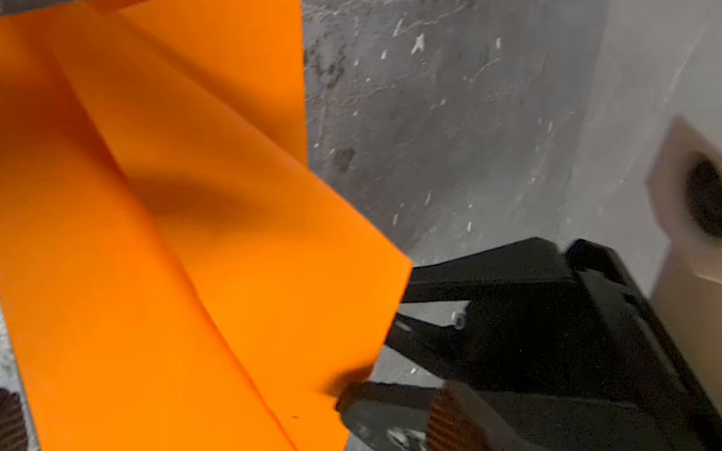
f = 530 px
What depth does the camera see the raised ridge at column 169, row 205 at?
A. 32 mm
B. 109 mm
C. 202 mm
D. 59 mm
B

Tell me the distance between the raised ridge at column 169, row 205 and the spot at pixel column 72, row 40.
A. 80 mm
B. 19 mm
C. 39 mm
C

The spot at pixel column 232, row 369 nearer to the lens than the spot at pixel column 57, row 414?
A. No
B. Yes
A

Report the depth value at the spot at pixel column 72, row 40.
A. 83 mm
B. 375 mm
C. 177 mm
A

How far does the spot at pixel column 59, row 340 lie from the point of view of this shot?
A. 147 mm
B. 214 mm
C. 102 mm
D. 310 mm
C

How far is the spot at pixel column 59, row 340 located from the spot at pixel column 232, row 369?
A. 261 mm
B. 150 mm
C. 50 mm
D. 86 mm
C

